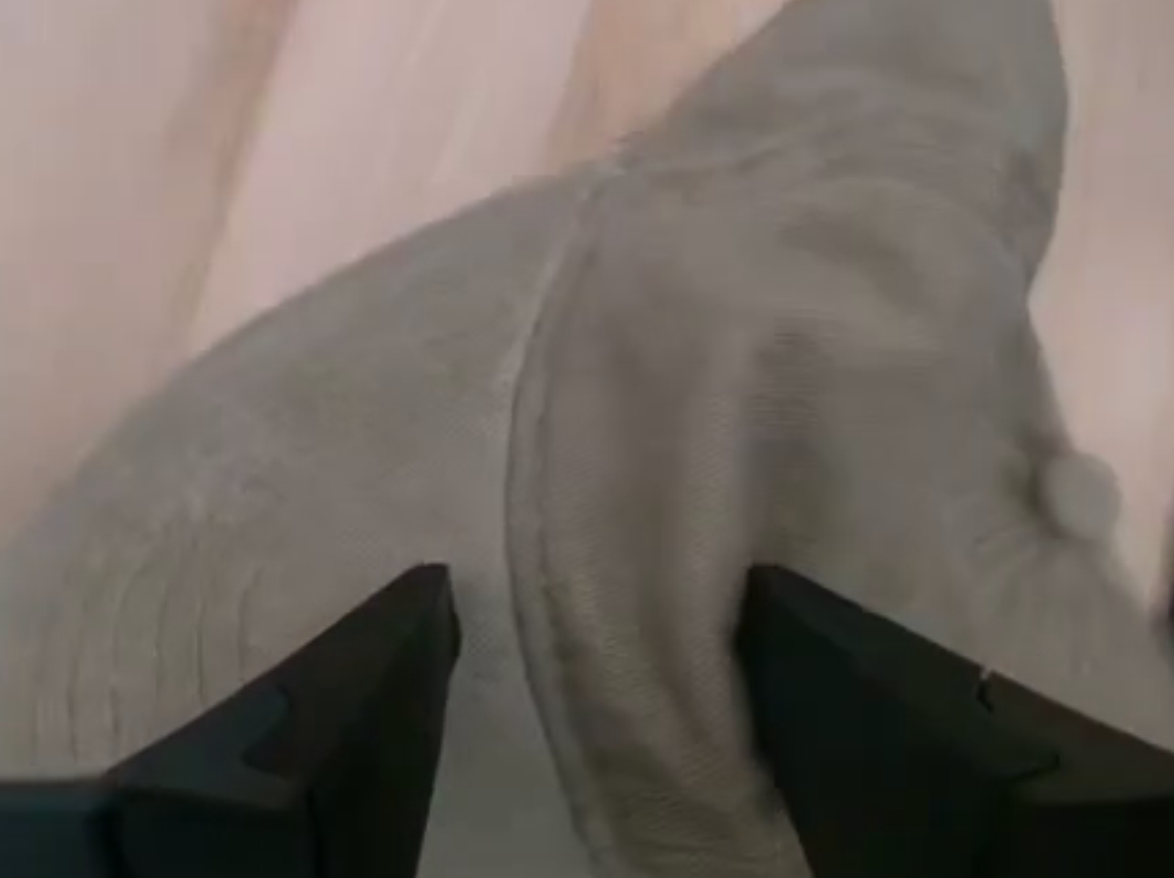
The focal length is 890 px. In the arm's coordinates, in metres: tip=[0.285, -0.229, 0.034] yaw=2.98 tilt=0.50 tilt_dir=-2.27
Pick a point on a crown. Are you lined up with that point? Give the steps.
Crown: at (592, 638)
Going straight down, the gripper lands at: (591, 609)
Error right in the image ≈ 0.000 m
Error up in the image ≈ -0.004 m
Image right, in the arm's axes = (cos(yaw), sin(yaw)) = (cos(2.98), sin(2.98)) = (-0.987, 0.161)
Image up, in the arm's axes = (-sin(yaw), cos(yaw)) = (-0.161, -0.987)
Move = error right · image right + error up · image up = 0.000 · (-0.987, 0.161) + (-0.004) · (-0.161, -0.987) = (0.001, 0.004) m
Goal = tip + move = (0.285, -0.229) + (0.001, 0.004) = (0.286, -0.225) m
Length of the move = √(0.001² + 0.004²) = 0.004 m
Lined up (within 0.02 m)? 0.004 < 0.02, so yes
